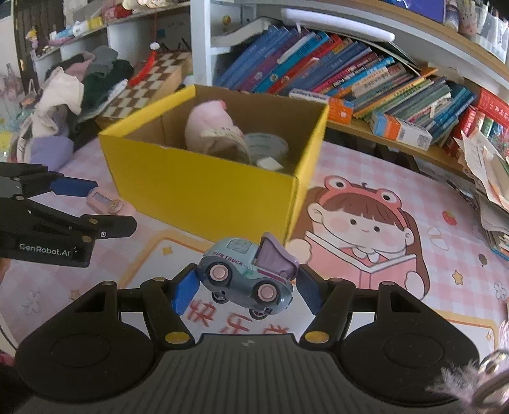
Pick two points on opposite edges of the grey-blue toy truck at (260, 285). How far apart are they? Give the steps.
Real size ≈ 5.4 cm
Endpoints: (218, 241), (284, 310)
Apparent size = √((284 - 218)² + (310 - 241)²) = 95 px
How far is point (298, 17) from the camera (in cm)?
29.8
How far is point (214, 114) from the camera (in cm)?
31.7
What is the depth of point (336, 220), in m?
0.31
